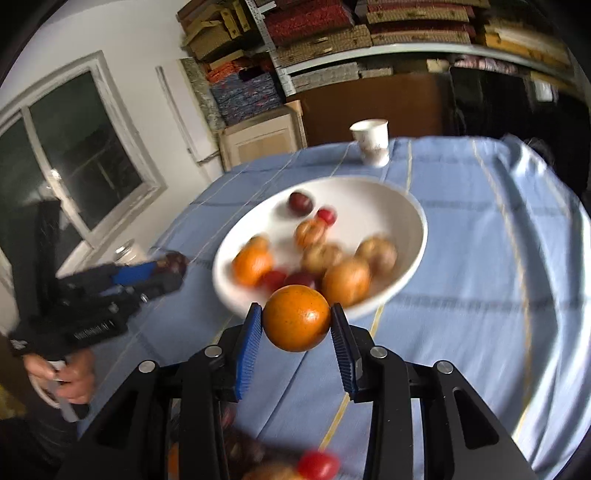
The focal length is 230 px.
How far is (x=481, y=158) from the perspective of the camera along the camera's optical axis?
322mm

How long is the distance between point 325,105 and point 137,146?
46.31 inches

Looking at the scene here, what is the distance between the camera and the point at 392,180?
0.360 meters

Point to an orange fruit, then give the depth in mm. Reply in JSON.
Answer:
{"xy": [296, 318], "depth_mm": 102}

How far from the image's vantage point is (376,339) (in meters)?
0.180

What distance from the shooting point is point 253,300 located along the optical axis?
0.234 meters

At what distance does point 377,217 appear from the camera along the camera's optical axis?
0.949 feet

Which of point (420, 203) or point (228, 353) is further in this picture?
point (420, 203)

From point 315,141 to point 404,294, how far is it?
1264 millimetres

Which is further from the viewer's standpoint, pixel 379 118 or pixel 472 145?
pixel 379 118

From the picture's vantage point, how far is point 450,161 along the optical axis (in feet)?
1.148

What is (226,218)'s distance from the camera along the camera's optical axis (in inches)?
17.55

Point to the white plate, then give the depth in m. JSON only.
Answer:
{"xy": [399, 206], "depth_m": 0.263}

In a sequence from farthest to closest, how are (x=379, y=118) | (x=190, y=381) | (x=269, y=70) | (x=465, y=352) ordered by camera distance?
(x=269, y=70) > (x=379, y=118) > (x=465, y=352) > (x=190, y=381)

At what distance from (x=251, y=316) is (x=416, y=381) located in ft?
0.257

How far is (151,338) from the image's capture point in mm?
266

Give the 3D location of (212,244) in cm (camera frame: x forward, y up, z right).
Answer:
(38.9, 1.3, -15.1)

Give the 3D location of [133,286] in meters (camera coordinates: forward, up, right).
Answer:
(0.142, -0.027, -0.127)

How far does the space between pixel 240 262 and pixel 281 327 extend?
0.509 ft
